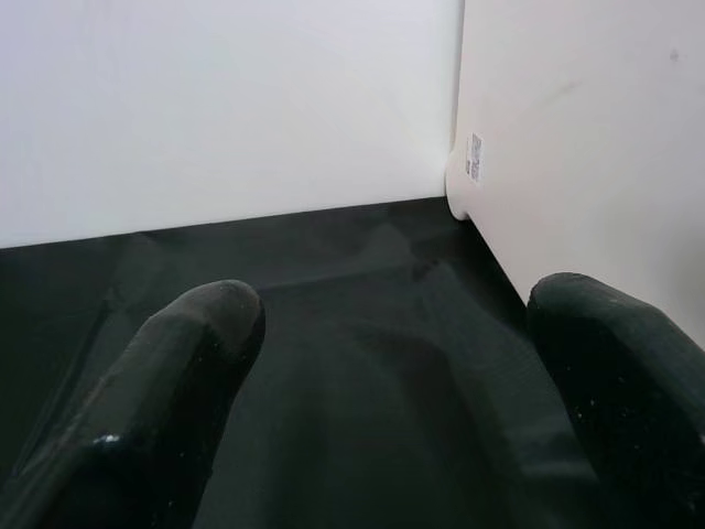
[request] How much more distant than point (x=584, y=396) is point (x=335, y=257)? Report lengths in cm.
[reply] 45.8 cm
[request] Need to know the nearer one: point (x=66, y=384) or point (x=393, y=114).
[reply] Point (x=66, y=384)
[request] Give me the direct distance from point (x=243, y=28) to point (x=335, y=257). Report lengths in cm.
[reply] 27.1 cm
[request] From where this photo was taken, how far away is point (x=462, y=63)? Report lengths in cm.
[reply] 49.7 cm
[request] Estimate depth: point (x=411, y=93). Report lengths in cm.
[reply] 53.9 cm
